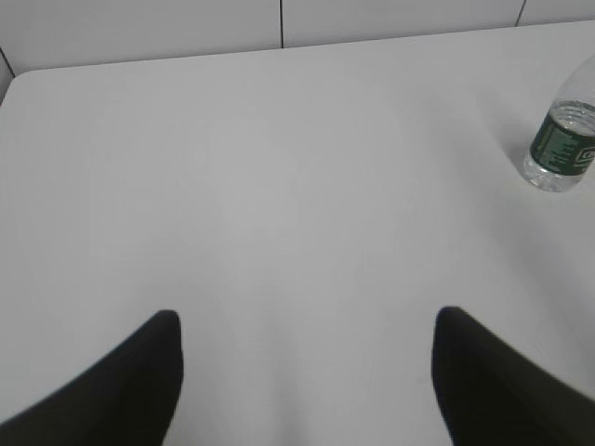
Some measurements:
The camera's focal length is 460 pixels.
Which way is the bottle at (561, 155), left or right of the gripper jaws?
Right!
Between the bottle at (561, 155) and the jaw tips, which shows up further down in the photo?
In the photo, the jaw tips appear further down.
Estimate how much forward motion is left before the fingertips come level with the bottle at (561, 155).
35.1 cm ahead.
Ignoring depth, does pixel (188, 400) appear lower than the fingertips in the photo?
Yes.
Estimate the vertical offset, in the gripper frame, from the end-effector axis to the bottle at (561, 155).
Move the gripper 4.1 cm down.
